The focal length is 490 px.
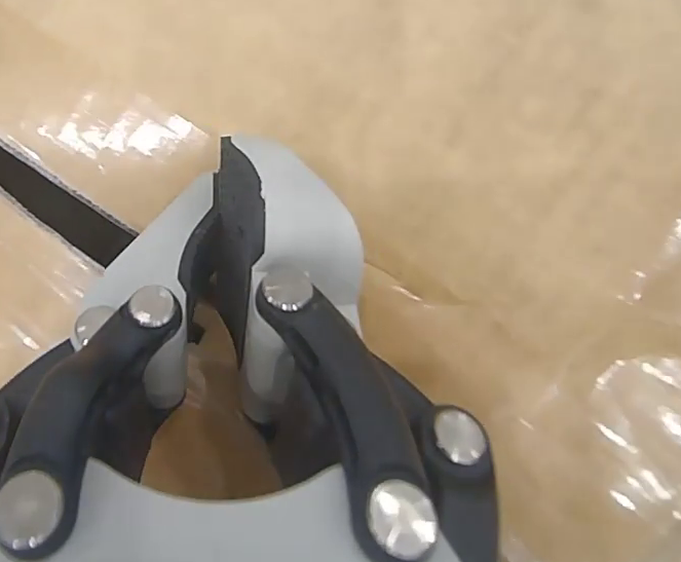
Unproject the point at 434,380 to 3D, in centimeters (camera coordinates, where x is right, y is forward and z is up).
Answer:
(1.8, 11.2, -2.0)

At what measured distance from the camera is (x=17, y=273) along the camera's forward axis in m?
0.112

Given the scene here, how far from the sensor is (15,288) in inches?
4.41

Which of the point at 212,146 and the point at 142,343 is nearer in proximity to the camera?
the point at 142,343

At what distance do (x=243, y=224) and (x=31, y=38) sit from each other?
0.088m

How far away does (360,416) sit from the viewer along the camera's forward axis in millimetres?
73

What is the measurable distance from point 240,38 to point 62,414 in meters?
0.096

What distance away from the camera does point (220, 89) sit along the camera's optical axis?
0.117m

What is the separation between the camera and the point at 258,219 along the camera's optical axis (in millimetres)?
91

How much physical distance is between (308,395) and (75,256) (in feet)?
0.230

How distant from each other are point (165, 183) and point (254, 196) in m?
0.036

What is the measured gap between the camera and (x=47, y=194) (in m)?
0.115

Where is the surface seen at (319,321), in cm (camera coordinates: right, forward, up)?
(-0.4, 8.2, -0.6)

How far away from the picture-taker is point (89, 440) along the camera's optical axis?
0.067m

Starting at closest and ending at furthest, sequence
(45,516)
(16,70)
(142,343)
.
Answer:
(45,516) → (142,343) → (16,70)

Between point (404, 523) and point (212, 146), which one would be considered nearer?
point (404, 523)

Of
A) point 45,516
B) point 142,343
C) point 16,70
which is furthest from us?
point 16,70

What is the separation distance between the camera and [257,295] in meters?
0.084

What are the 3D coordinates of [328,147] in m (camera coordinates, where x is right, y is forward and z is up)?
(-0.003, 0.113, 0.030)

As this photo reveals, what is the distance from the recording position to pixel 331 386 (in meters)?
0.076

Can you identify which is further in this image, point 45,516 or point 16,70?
point 16,70

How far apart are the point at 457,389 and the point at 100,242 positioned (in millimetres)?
87
